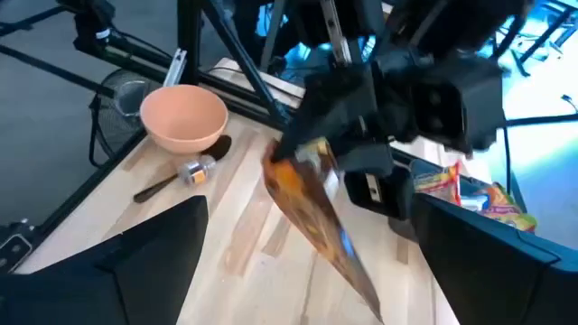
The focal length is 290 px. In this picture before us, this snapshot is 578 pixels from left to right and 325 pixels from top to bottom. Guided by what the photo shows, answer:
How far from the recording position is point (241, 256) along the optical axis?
0.46 m

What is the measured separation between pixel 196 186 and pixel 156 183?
0.214 feet

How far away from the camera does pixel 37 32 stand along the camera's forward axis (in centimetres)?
194.5

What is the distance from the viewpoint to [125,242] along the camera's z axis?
0.07 metres

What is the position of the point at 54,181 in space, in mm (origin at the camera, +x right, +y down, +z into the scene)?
(-1062, 97, 1327)

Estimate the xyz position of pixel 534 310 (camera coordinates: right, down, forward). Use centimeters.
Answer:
(5.1, 3.1, 6.1)

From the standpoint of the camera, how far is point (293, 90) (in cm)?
77.2

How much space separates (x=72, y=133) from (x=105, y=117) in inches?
15.88

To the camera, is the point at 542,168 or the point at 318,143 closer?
the point at 318,143

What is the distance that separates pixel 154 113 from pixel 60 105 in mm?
1498

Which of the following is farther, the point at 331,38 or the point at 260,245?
the point at 260,245

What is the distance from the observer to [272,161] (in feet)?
0.59

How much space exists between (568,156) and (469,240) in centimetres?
373.6

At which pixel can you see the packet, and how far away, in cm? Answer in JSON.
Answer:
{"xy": [315, 212], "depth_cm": 15.5}

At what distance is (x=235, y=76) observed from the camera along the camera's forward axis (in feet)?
2.43

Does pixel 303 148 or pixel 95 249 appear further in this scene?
pixel 303 148

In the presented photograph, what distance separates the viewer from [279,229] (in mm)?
506

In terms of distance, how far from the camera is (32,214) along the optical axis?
121.9cm
